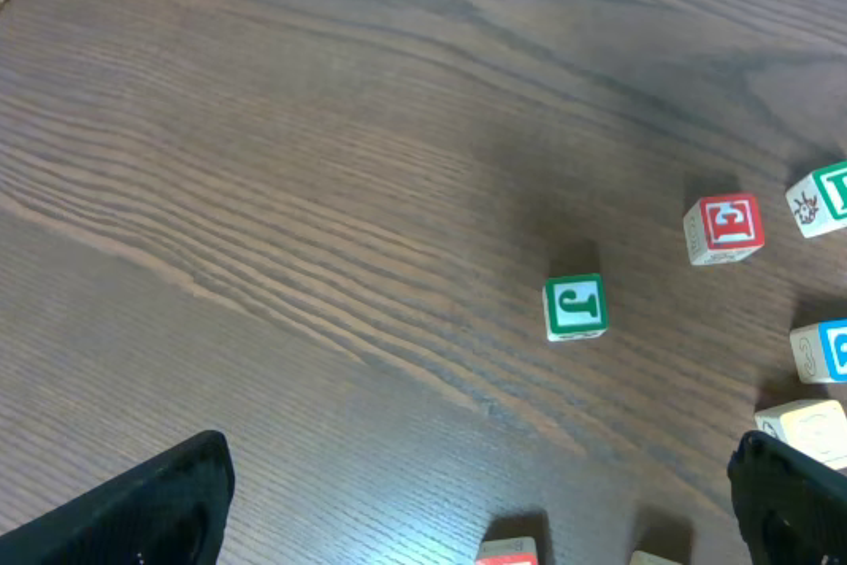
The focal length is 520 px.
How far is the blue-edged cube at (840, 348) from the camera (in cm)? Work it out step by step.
Physical size ≈ 2.9 cm
Edges: (837, 322), (845, 381)
Size in the image = sqrt((845 - 837)^2 + (381 - 322)^2) = 60 px
Depth = focal length * physical size / size in the image = 520 * 2.9 / 60 = 25.1 cm
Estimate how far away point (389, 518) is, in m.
0.28
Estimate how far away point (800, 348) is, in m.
0.28
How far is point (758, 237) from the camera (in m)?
0.27
